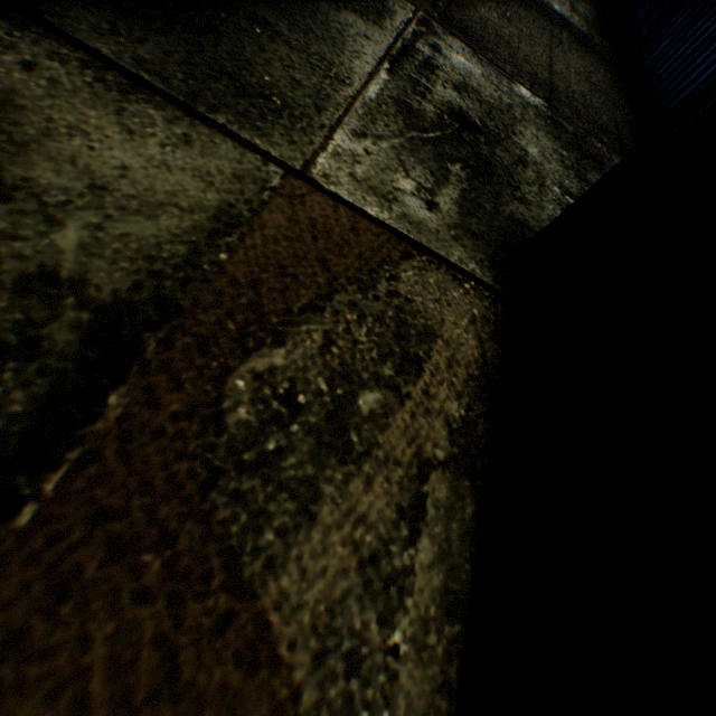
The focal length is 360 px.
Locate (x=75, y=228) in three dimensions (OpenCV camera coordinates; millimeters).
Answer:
(-1365, -624, 1729)

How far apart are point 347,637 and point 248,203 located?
7.59ft

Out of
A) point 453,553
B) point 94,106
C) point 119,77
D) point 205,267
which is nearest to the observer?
point 453,553

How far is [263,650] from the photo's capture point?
1.34m

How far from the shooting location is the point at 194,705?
1.21 metres

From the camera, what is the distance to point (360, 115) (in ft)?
10.2

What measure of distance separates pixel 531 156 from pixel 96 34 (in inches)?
162

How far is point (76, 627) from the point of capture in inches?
46.3

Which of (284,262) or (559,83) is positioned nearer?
(284,262)

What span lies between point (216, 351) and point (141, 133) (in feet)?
4.84

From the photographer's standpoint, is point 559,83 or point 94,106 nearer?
point 94,106

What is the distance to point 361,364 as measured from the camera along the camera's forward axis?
6.68 feet

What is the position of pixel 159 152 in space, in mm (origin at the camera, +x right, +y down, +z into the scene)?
(-1171, -1211, 2111)

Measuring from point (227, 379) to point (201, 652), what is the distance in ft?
3.41

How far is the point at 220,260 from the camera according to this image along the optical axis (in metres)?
1.97

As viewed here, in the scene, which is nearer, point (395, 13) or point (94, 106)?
point (94, 106)

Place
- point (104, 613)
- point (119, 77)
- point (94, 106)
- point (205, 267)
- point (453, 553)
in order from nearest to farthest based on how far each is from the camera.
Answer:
point (104, 613) → point (453, 553) → point (205, 267) → point (94, 106) → point (119, 77)

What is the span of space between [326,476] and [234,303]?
1.00 metres

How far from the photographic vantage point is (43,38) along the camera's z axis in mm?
2133

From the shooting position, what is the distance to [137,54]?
2.38 metres

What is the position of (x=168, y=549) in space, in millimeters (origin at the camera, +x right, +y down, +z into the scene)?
(-716, 725, 1353)

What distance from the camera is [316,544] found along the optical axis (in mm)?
1556

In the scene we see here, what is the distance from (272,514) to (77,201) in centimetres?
180
